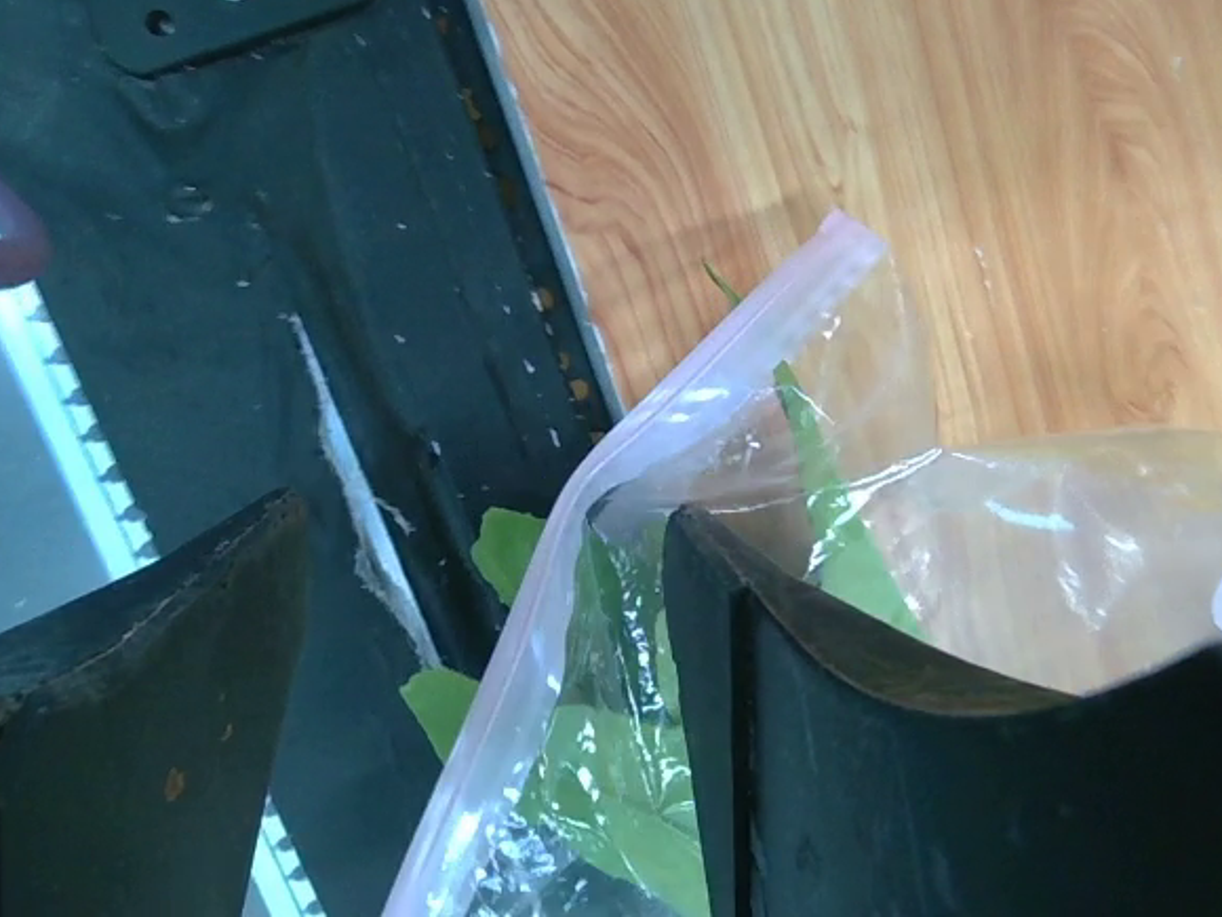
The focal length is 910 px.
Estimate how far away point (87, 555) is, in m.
0.226
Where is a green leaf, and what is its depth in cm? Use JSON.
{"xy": [506, 528], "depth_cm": 23.8}
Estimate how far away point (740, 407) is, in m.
0.193
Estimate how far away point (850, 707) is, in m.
0.065
